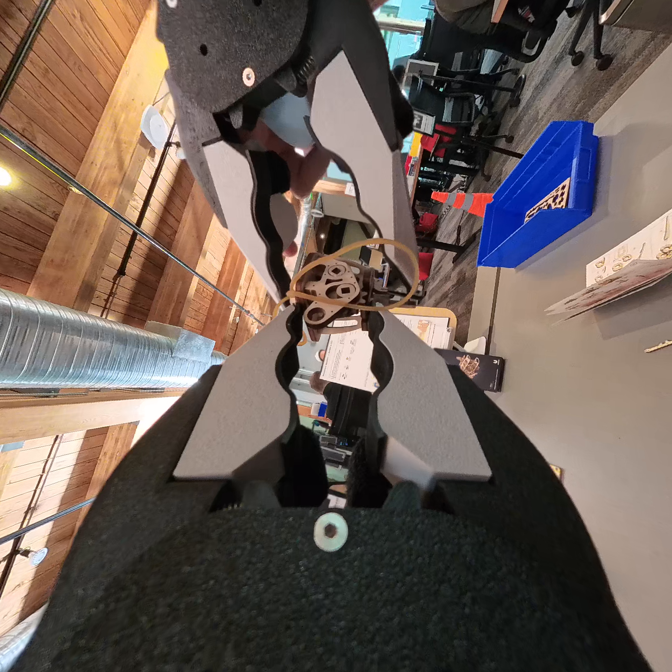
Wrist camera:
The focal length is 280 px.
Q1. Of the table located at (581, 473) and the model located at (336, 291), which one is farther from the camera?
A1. table

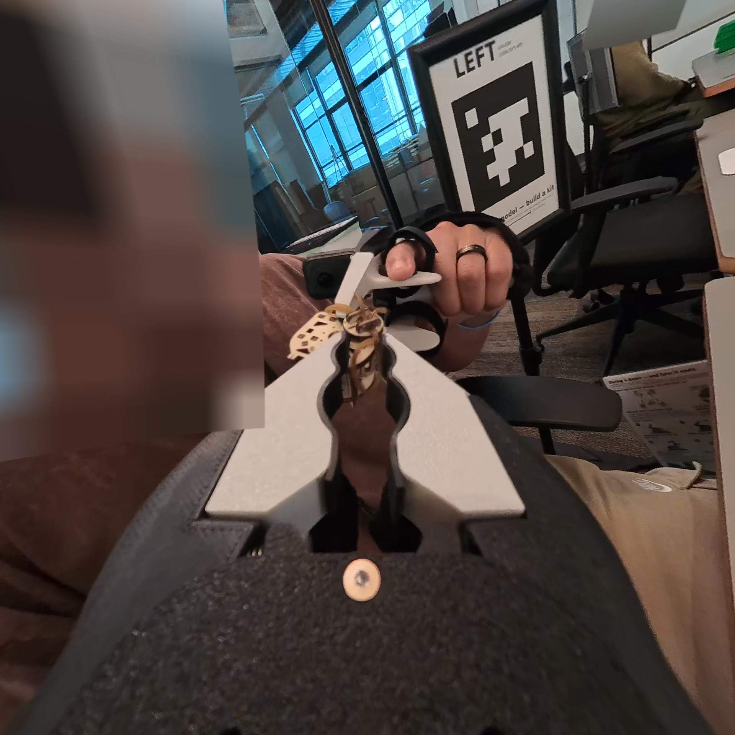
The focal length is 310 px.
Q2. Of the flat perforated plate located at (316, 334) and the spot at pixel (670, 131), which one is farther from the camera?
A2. spot at pixel (670, 131)

